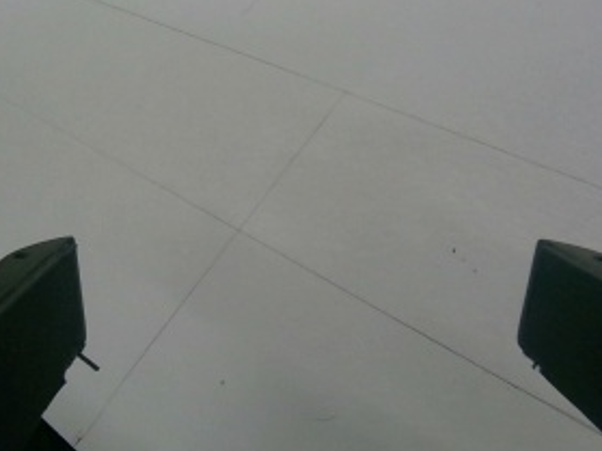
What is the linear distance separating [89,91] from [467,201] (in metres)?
0.21

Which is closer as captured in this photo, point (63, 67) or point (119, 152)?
point (119, 152)

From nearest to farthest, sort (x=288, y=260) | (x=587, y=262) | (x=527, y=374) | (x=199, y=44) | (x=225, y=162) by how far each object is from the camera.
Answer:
(x=587, y=262) < (x=527, y=374) < (x=288, y=260) < (x=225, y=162) < (x=199, y=44)

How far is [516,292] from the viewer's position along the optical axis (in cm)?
18.6

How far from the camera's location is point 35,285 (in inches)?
2.91

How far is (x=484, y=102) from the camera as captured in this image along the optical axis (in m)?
0.23

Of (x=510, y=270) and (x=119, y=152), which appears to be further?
(x=119, y=152)

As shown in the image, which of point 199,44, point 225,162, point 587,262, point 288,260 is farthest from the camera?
point 199,44

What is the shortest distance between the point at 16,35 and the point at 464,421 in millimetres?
338

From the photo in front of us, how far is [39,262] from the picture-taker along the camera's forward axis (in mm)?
78

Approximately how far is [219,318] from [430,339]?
0.272 feet

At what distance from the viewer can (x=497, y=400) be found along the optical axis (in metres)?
0.17

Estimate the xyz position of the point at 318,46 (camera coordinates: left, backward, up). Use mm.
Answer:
(-9, -261, 98)

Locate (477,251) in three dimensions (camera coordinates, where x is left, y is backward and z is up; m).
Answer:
(-0.070, -0.196, -0.011)

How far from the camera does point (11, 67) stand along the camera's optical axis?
0.28m

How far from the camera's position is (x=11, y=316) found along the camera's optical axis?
0.218 feet

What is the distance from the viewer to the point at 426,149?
0.22 m

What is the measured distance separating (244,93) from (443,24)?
112 mm

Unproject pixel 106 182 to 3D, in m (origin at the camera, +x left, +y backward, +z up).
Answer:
(0.099, -0.230, 0.022)

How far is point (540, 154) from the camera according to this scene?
0.21 m

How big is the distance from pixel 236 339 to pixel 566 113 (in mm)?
179

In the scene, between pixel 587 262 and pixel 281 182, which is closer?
pixel 587 262

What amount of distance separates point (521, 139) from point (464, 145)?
24mm
